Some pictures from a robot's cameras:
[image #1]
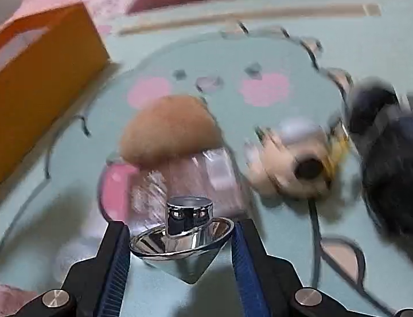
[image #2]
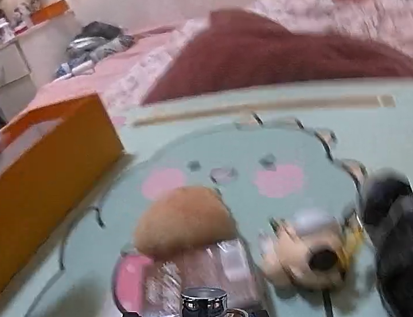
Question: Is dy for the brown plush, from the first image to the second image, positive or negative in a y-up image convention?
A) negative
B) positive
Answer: A) negative

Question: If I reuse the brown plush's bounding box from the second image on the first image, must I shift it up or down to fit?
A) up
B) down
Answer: A) up

